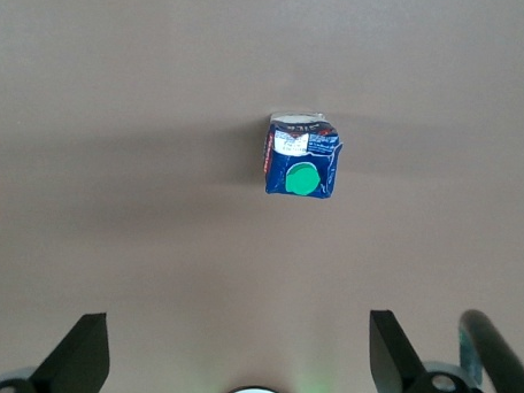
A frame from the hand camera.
What is the vertical displacement of the milk at column 300, row 158 from the gripper axis in the gripper's frame?
(a) 3 centimeters down
(b) 3 centimeters up
Answer: (b)
How far ahead of the fingertips, in the direction they point, is the milk at column 300, row 158?
(a) 27 centimeters
(b) 18 centimeters
Answer: (a)
Do we move right or left to line up with the milk at column 300, row 158?
(a) left
(b) right
Answer: (b)
